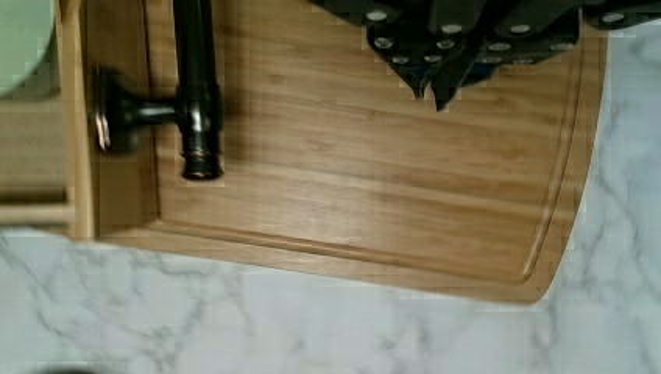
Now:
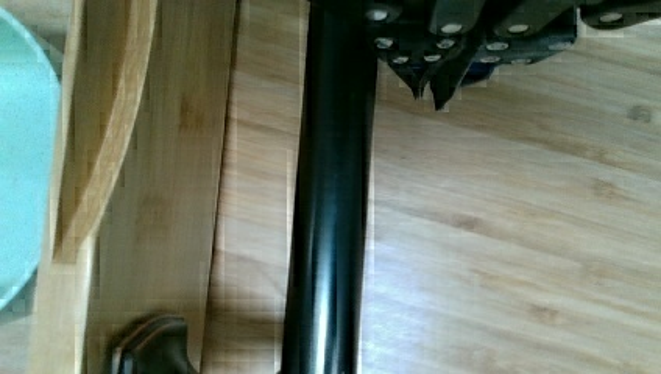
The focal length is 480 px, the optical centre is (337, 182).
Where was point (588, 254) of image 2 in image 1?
[298, 40]
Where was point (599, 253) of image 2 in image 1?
[304, 38]
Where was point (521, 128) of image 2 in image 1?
out of view
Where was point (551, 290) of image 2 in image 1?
[279, 63]
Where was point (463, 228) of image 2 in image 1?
[225, 33]
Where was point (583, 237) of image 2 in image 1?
[295, 30]
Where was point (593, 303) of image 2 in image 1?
[303, 67]
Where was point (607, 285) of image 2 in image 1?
[310, 56]
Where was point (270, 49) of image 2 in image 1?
out of view
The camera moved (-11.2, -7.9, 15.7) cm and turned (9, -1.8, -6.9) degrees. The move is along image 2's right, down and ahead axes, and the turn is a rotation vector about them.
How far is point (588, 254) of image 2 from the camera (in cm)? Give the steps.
In image 1: (298, 40)
Lens distortion: small
With the camera's turn undone = (298, 40) rotated by (-9, 1.8, 6.9) degrees = (326, 116)
Parallax in x = 326 - 588 = -262 px
Pixels from centre = 326 - 337 = -11 px
Depth = (focal length · move right - pixels from centre · move ahead) / parallax = (480 · (-11.2) - (-11) · 15.7) / (-262) = (-5376 - (-172.7)) / (-262) = -5203.3 / (-262) = 19.9 cm
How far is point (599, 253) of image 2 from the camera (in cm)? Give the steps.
In image 1: (304, 38)
Lens distortion: small
With the camera's turn undone = (304, 38) rotated by (-9, 1.8, 6.9) degrees = (332, 115)
Parallax in x = 332 - 599 = -267 px
Pixels from centre = 332 - 337 = -5 px
Depth = (focal length · move right - pixels from centre · move ahead) / parallax = (480 · (-11.2) - (-5) · 15.7) / (-267) = (-5376 - (-78.5)) / (-267) = -5297.5 / (-267) = 19.8 cm
